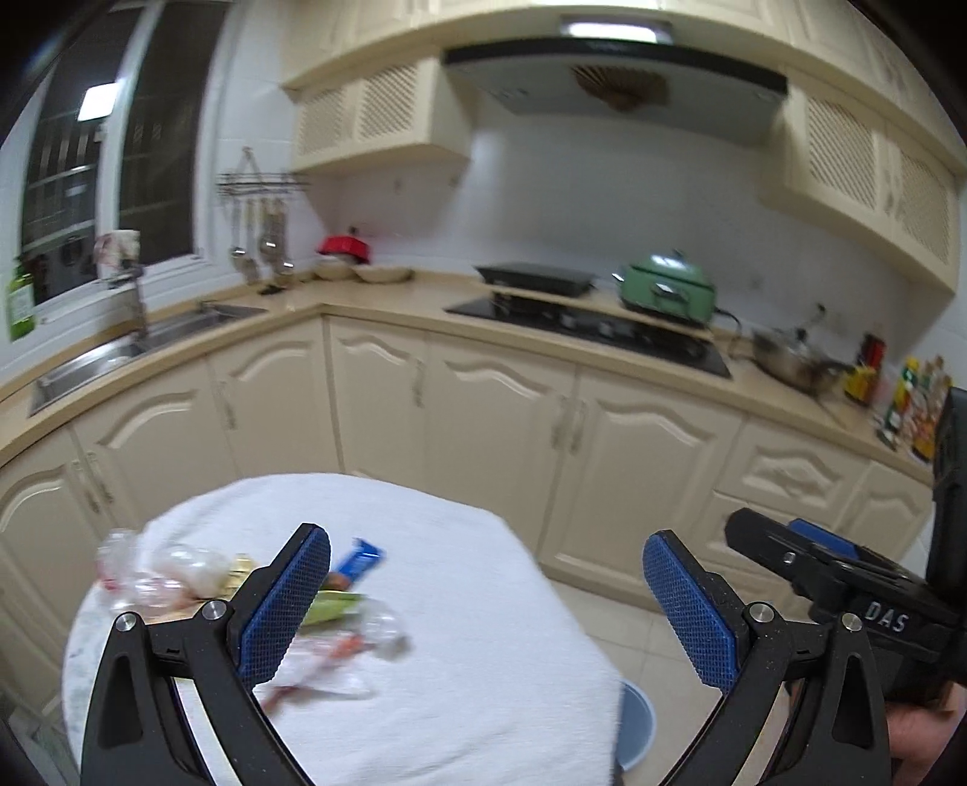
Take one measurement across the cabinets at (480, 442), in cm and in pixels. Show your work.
Physical span: about 44.3 cm
Opposite edges: (424, 430), (558, 459)
Apparent span = sqrt((558 - 424)^2 + (459 - 430)^2) = 137 px
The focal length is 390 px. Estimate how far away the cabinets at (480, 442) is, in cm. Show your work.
Distance = focal length * physical span / apparent span = 390 * 44.3 / 137 = 126.1 cm
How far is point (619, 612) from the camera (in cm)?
105.1
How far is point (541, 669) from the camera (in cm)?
26.1
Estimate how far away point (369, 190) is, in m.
1.59
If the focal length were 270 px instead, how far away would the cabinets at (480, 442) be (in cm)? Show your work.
Distance = focal length * physical span / apparent span = 270 * 44.3 / 137 = 87.3 cm
